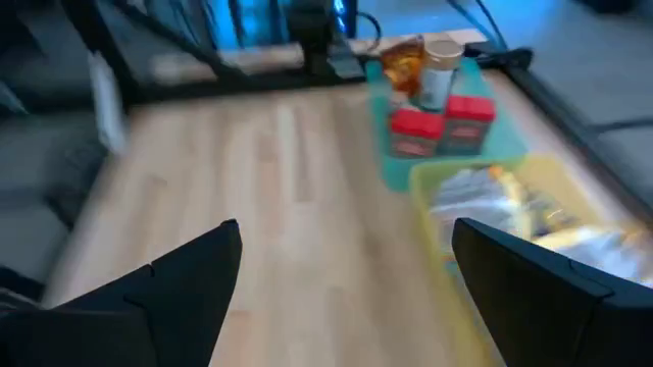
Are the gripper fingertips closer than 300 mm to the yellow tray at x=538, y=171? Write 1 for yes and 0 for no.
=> 0
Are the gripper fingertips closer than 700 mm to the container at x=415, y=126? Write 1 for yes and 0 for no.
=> 1
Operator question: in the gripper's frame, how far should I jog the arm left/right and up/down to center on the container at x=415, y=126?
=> 107 mm to the right and 29 mm down
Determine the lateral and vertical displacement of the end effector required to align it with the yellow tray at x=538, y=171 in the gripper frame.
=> 257 mm to the right and 78 mm down
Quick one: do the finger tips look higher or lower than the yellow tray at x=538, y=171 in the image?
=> lower
